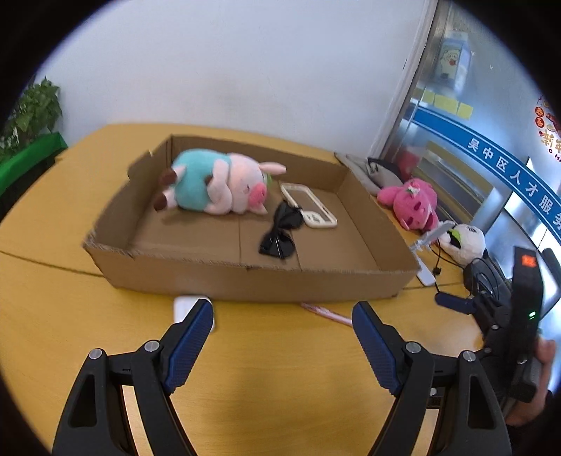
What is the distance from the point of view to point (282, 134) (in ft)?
2.91

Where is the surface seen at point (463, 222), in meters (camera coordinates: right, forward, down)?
(0.722, 0.636, -0.077)

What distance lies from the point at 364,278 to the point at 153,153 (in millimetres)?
398

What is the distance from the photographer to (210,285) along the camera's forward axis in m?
0.22

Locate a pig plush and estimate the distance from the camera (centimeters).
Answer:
(217, 188), 31.0 centimeters

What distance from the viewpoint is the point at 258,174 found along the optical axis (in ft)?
1.13

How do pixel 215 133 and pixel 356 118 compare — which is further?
pixel 356 118

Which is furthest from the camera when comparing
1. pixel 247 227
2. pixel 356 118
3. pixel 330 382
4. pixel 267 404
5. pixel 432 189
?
pixel 356 118

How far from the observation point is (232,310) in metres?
0.25

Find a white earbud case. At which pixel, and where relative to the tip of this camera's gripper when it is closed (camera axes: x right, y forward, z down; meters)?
(183, 306), offset (-0.107, 0.084, 0.036)

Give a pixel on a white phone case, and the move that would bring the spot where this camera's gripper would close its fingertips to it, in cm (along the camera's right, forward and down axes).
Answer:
[310,214], offset (5.9, 31.0, -9.1)

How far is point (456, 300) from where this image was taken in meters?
0.18

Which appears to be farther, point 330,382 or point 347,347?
point 347,347

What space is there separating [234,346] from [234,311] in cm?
4.5

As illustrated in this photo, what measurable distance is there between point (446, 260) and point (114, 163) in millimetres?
971

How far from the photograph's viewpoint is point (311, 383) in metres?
0.20

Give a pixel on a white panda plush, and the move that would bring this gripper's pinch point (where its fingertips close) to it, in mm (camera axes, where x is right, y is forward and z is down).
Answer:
(463,242), offset (560, 366, -34)

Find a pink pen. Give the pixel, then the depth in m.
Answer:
[326,312], 0.277 m

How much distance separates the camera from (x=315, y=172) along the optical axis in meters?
0.52

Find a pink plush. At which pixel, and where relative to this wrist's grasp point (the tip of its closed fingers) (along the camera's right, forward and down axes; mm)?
(413,205), offset (377, 401, -141)

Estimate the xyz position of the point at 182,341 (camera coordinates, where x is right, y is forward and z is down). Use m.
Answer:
(-0.042, 0.078, 0.042)

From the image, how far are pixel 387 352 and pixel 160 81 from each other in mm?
1024

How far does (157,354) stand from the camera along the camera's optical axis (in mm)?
69
